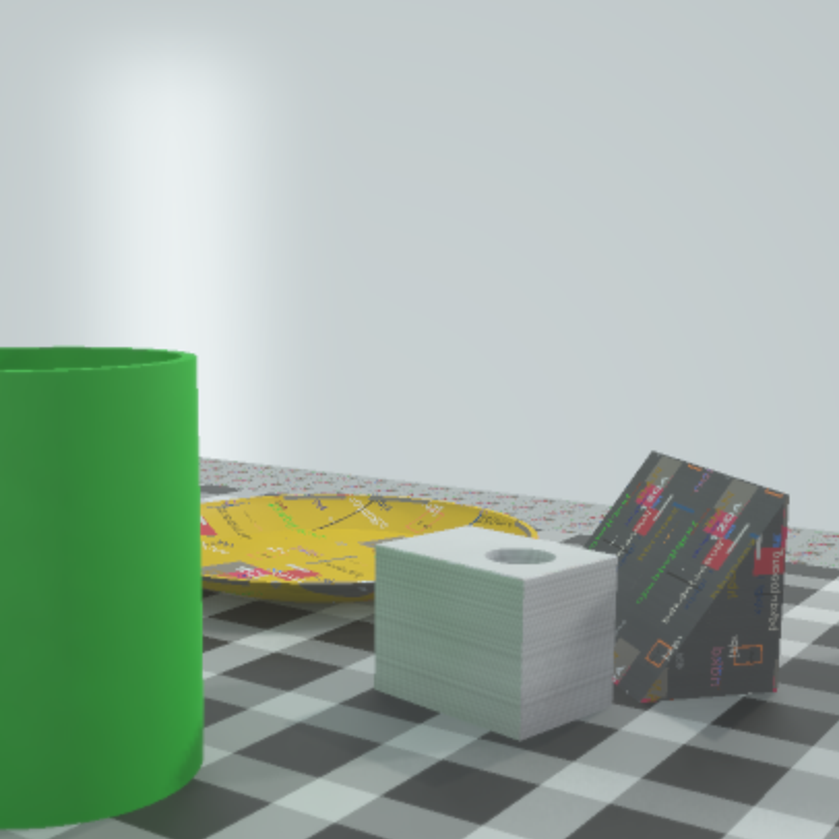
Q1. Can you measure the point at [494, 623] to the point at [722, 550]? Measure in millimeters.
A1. About 93mm

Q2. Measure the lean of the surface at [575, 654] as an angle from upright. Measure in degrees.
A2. About 0 deg

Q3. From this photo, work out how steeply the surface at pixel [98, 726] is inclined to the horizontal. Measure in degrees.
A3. About 89 deg

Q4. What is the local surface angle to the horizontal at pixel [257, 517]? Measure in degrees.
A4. About 25 deg

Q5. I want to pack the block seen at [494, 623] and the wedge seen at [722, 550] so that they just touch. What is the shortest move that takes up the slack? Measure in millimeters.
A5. About 10mm

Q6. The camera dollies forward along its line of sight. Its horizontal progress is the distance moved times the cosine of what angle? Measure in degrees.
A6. About 7 deg

